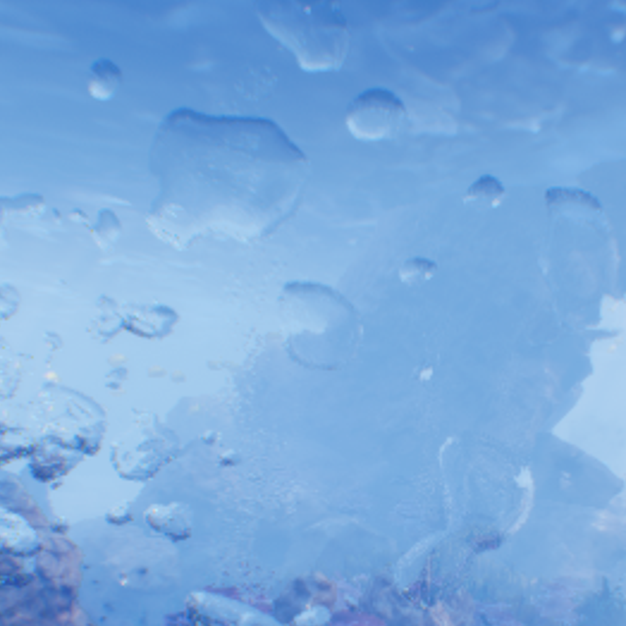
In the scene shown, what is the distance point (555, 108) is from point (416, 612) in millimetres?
11940

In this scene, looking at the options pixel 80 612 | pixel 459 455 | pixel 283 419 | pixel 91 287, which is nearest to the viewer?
pixel 80 612

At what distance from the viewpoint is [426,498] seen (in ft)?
77.3

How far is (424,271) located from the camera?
25.0m

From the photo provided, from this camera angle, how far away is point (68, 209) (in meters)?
30.5

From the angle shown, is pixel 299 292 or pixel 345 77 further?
pixel 299 292

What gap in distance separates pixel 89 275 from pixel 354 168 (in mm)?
25857

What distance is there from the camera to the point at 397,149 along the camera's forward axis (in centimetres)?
2119

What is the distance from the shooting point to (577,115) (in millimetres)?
17894

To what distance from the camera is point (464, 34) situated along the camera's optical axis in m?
15.0

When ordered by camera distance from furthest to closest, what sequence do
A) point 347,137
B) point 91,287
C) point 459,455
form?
point 91,287
point 459,455
point 347,137

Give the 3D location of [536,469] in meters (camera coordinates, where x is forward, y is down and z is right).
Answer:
(24.19, 5.17, 7.44)

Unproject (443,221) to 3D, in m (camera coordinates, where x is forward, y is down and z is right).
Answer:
(24.78, -2.70, 4.22)

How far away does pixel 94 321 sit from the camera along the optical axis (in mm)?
69110

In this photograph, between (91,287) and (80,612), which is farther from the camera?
(91,287)

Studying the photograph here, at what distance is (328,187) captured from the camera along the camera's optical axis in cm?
2513

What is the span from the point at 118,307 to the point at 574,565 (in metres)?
43.2

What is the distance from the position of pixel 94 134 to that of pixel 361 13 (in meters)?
9.96

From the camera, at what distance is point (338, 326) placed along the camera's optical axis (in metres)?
26.7

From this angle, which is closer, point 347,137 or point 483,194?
point 347,137

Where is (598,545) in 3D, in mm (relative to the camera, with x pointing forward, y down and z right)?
(21720, 7126, 8814)

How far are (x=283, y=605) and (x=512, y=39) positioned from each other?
10.9 meters

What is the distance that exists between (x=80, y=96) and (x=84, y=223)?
43.8 feet
